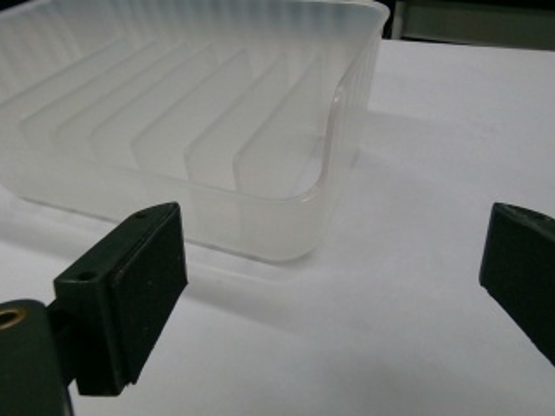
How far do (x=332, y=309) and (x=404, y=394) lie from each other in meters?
0.047

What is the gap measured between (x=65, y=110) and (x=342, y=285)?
181 mm

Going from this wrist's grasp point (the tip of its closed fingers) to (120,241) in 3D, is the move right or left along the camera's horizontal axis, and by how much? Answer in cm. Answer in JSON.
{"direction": "left", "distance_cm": 4.7}

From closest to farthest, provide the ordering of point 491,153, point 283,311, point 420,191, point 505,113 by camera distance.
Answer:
point 283,311 → point 420,191 → point 491,153 → point 505,113

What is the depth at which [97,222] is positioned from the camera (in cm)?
23.3

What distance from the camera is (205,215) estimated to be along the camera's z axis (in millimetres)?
182

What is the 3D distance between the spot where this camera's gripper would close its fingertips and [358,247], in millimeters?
96

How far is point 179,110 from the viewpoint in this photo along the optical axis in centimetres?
20.6

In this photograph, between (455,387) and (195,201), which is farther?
(195,201)

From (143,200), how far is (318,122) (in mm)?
128

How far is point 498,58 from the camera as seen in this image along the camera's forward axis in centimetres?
36.5

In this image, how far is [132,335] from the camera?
72 millimetres

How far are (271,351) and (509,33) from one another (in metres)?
1.742

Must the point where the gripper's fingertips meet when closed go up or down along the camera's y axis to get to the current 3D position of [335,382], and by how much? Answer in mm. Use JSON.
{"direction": "down", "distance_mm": 65}

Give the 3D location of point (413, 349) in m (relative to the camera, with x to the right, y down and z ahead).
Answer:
(0.059, 0.061, 0.159)

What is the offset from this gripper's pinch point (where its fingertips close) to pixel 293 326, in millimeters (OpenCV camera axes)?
(-8, 48, 60)

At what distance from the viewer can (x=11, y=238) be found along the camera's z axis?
230 mm

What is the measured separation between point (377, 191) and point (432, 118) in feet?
0.335

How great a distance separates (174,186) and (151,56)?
0.466 ft

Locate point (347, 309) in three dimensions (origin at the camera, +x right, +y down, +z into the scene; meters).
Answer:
(0.033, 0.048, 0.175)

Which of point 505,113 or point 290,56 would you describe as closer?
point 290,56

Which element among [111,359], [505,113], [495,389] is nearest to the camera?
[111,359]

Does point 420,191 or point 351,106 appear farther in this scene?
point 420,191

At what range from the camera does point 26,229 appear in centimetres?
23.5

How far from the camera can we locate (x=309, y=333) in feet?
0.553

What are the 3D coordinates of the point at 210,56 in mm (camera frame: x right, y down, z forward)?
(-46, -106, 265)

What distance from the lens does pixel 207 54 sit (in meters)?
0.263
